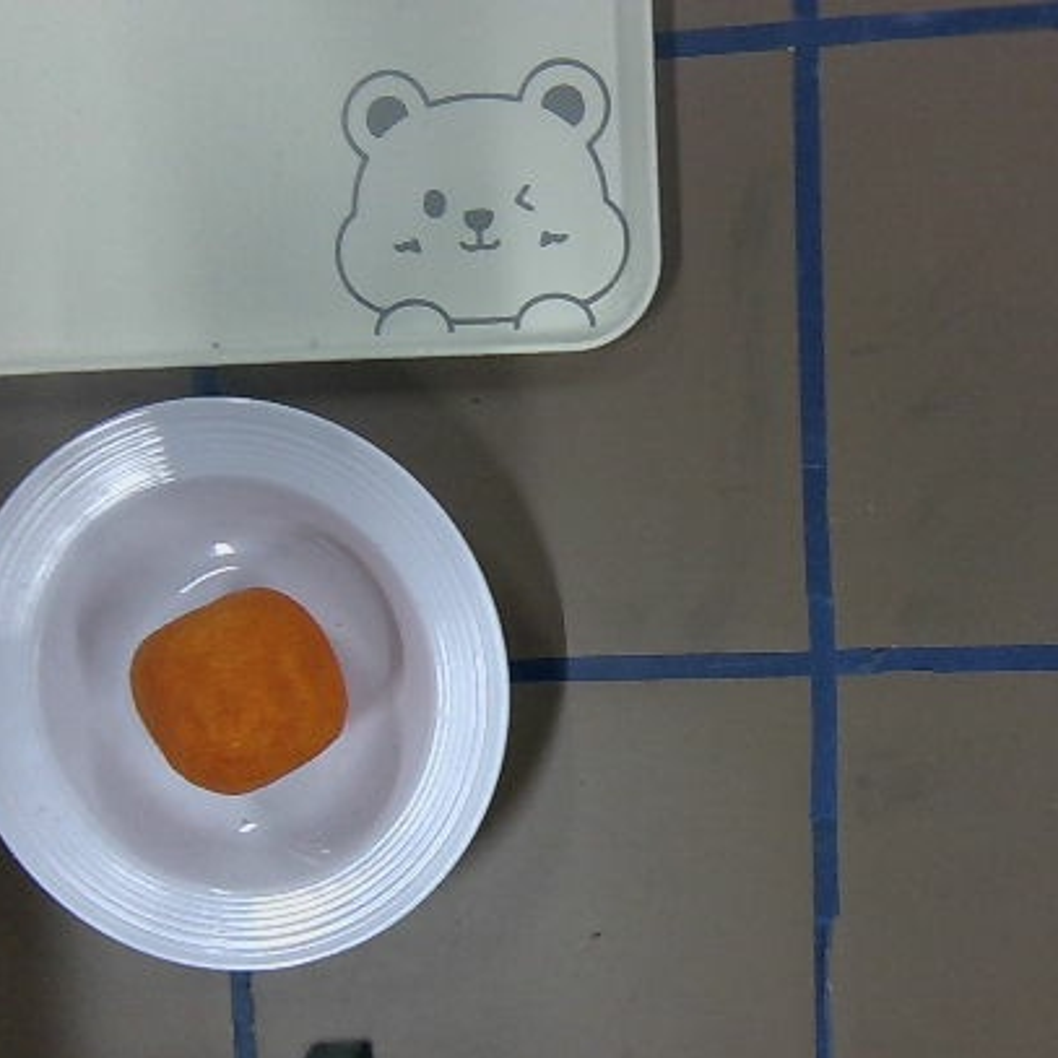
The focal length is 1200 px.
I'm about to grab the orange located at (x=240, y=695). How wide is it (metres)? Return JSON.
Answer:
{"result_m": 0.069}
Say the depth of the plate located at (x=193, y=500). [metres] Return JSON.
Answer:
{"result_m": 0.467}
Camera distance of the orange located at (x=240, y=695) (metres)? Return JSON.
Answer:
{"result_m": 0.422}
